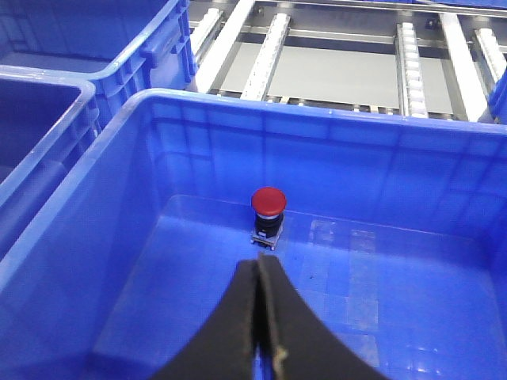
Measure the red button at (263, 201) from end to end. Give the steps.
True span ≈ 3.8 cm
Opposite edges: (251, 201), (286, 201)
Apparent span = 286 - 251 = 35 px
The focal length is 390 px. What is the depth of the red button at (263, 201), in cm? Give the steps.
Distance = focal length * true span / apparent span = 390 * 3.8 / 35 = 42.3 cm
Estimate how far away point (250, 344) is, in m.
0.07
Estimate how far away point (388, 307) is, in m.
0.42
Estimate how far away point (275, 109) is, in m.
0.41
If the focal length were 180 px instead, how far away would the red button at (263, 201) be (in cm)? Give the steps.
Distance = focal length * true span / apparent span = 180 * 3.8 / 35 = 19.5 cm
